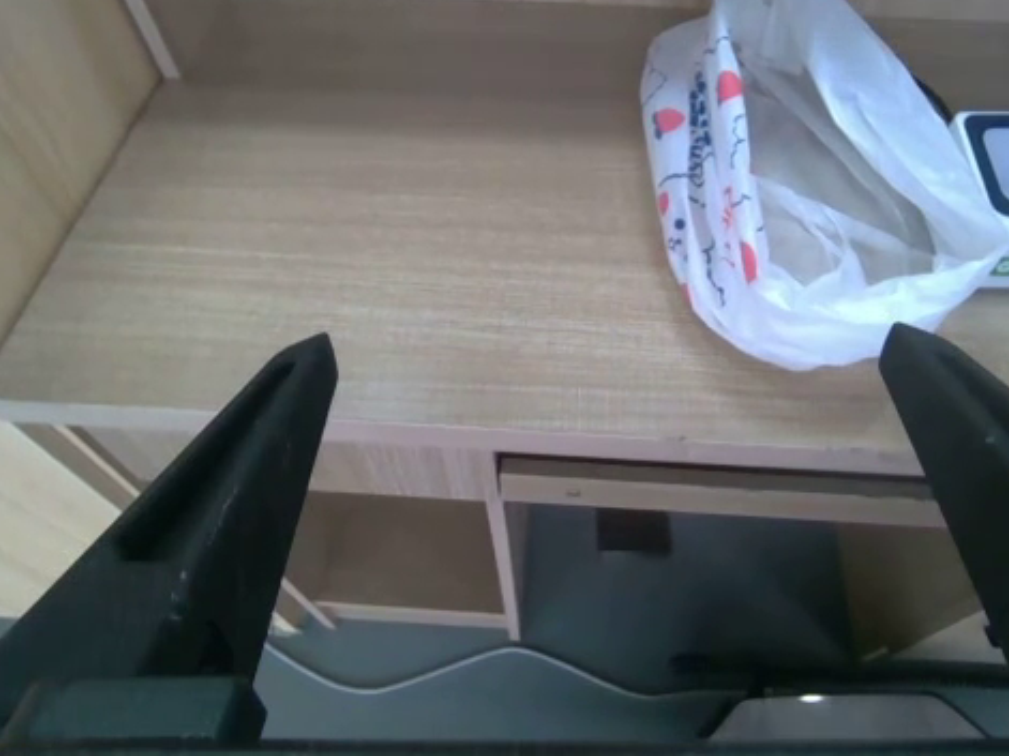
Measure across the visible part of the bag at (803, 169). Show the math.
Actual size ≈ 20.1 cm
Edges: (665, 245), (928, 101)
Apparent size = √((928 - 665)² + (245 - 101)²) = 300 px
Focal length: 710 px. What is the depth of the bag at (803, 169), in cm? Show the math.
Distance = focal length × actual size / apparent size = 710 × 20.1 / 300 = 47.6 cm
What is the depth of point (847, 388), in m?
0.426
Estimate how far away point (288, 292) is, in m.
0.456
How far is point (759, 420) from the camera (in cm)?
41.2
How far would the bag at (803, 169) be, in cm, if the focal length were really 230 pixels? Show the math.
Distance = focal length × actual size / apparent size = 230 × 20.1 / 300 = 15.4 cm
